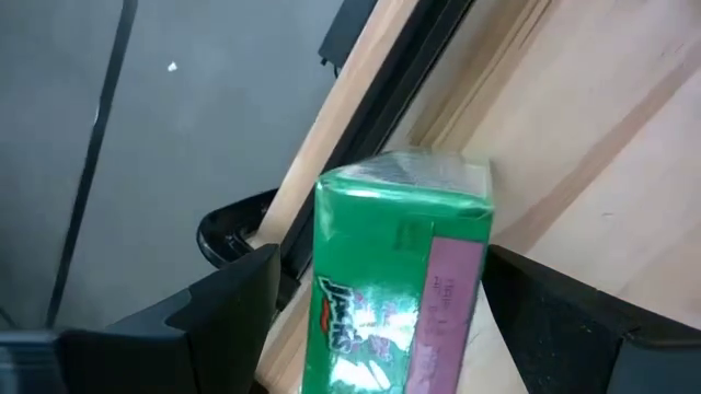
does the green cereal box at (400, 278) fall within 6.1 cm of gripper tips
yes
